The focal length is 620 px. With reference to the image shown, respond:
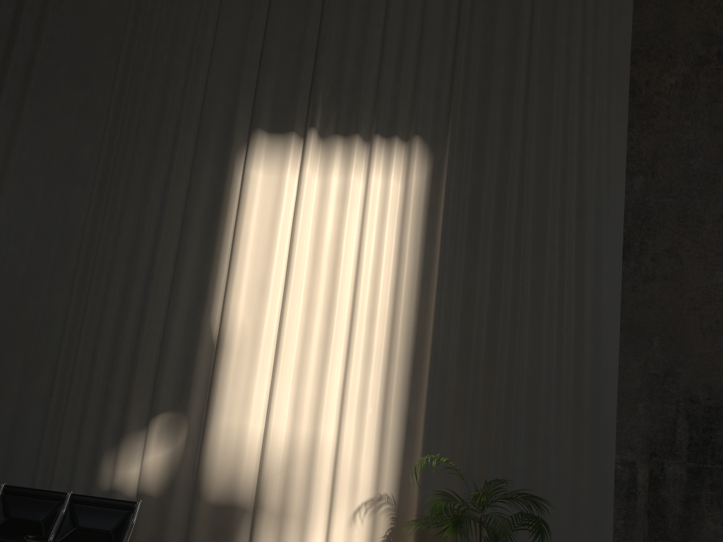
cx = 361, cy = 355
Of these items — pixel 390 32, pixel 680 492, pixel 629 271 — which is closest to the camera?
pixel 680 492

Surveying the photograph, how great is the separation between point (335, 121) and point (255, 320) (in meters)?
2.12

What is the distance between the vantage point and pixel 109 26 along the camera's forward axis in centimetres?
665

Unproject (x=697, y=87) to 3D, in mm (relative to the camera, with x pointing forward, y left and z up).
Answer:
(5851, -3173, 2519)

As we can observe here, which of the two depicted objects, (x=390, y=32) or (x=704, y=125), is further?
(x=390, y=32)

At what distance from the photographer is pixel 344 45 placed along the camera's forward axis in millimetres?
6238

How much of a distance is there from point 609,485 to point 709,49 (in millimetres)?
4244

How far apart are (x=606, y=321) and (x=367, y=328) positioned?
2.10 metres

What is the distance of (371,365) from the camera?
5580 millimetres

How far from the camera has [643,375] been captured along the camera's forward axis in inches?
214

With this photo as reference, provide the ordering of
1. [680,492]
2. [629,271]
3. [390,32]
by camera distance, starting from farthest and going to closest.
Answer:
[390,32] > [629,271] > [680,492]

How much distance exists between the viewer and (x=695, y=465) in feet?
17.2

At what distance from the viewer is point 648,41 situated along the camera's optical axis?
6.00m

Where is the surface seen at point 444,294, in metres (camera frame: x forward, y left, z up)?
(5.65, -0.75, 0.55)

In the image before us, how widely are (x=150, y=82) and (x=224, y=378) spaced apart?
3.26 m

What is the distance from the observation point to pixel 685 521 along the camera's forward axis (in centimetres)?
517

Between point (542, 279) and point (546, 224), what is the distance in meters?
0.53

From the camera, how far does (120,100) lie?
6.47 m

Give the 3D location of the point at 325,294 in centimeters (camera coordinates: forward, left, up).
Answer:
(580, 33, 56)

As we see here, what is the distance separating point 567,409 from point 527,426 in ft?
1.21

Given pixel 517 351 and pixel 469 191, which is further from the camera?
pixel 469 191

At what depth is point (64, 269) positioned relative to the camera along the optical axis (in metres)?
6.18

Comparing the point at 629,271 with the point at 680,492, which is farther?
the point at 629,271
